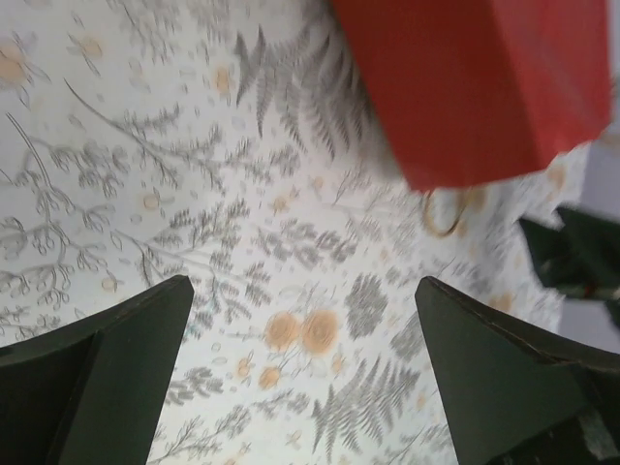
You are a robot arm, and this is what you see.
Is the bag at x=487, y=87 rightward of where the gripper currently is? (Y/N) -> Y.
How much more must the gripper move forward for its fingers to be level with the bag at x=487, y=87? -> 11.5 cm.
